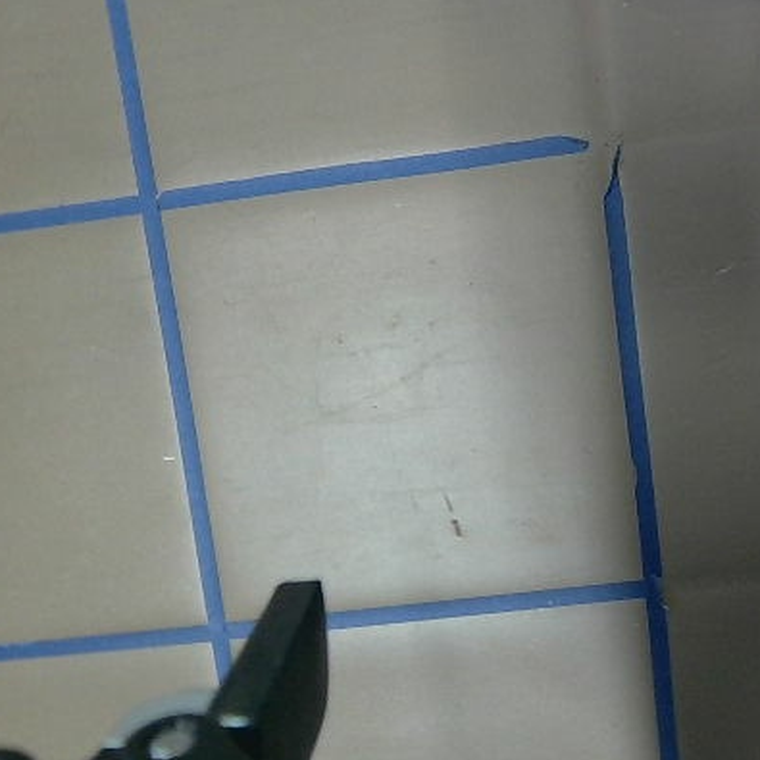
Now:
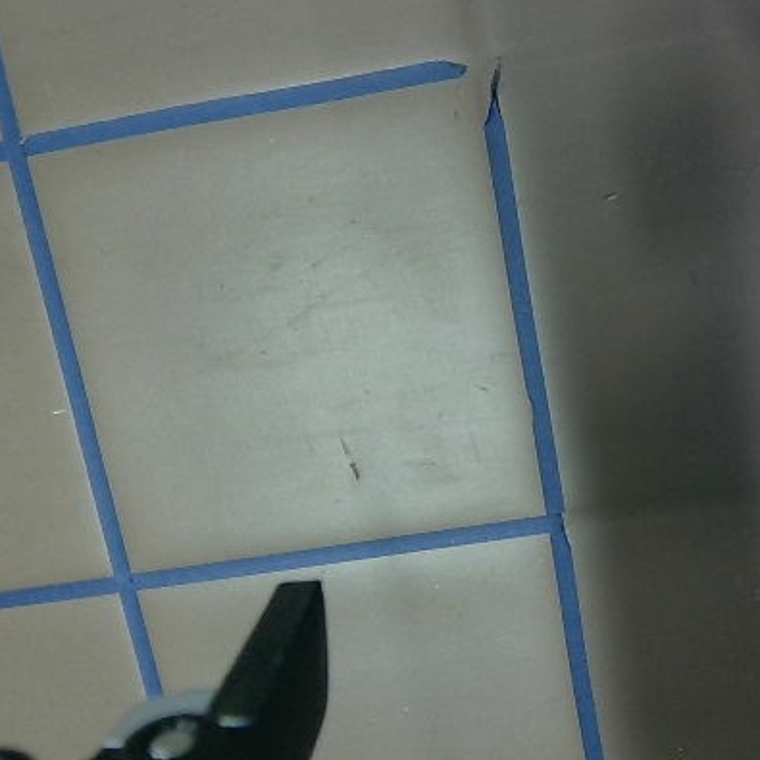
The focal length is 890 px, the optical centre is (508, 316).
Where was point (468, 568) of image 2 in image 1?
[564, 630]
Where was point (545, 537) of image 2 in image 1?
[641, 602]
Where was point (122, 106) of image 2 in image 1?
[256, 166]
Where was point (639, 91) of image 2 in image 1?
[753, 171]
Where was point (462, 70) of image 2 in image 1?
[585, 145]
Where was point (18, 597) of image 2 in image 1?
[111, 642]
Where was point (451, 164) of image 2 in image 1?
[568, 233]
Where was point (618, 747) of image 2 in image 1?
out of view
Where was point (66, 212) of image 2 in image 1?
[193, 264]
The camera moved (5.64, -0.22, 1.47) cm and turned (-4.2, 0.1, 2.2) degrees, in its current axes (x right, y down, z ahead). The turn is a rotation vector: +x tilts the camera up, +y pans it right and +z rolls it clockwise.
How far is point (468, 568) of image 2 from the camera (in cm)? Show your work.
Same point in image 1: (564, 630)
Lens distortion: small
With the camera's turn undone = (564, 630) rotated by (4.2, -0.1, -2.2) degrees = (572, 556)
Parallax in x = 572 - 468 = 104 px
Pixels from centre = 572 - 508 = 64 px
Depth = (focal length · move right - pixels from centre · move ahead) / parallax = (890 · 5.64 - 64 · 1.47) / 104 = (5019.6 - 94.08) / 104 = 4925.52 / 104 = 47.4 cm
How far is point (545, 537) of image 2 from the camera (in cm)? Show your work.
Same point in image 1: (641, 602)
Lens distortion: small
With the camera's turn undone = (641, 602) rotated by (4.2, -0.1, -2.2) degrees = (646, 526)
Parallax in x = 646 - 545 = 101 px
Pixels from centre = 646 - 508 = 138 px
Depth = (focal length · move right - pixels from centre · move ahead) / parallax = (890 · 5.64 - 138 · 1.47) / 101 = (5019.6 - 202.86) / 101 = 4816.74 / 101 = 47.7 cm
